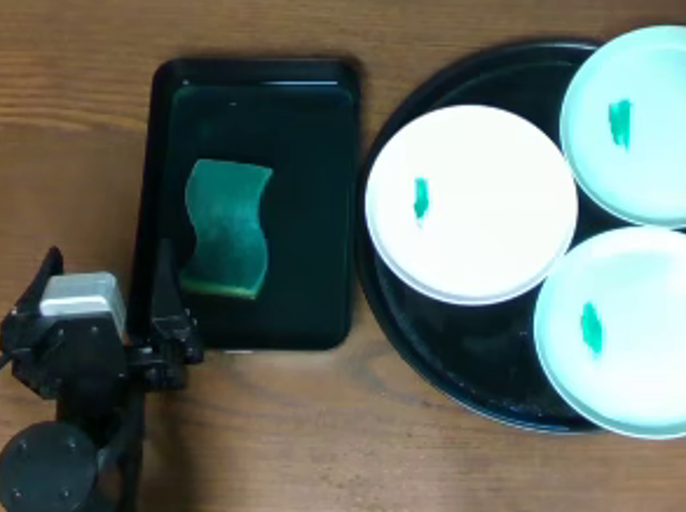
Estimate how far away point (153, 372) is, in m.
0.710
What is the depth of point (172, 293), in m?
0.717
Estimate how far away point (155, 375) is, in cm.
71.4
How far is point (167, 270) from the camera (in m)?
0.734
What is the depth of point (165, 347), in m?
0.695
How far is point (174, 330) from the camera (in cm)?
71.7
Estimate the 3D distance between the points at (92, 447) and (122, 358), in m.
0.100
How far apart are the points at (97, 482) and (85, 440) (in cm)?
2.4
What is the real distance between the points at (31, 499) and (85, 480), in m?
0.030
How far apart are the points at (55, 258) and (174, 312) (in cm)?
11.0
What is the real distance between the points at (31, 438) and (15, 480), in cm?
2.4
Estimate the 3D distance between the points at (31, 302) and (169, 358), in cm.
10.4
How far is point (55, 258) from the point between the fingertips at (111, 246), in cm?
3.9
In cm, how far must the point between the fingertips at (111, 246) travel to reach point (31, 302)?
7.2
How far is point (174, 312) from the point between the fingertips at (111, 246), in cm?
9.1
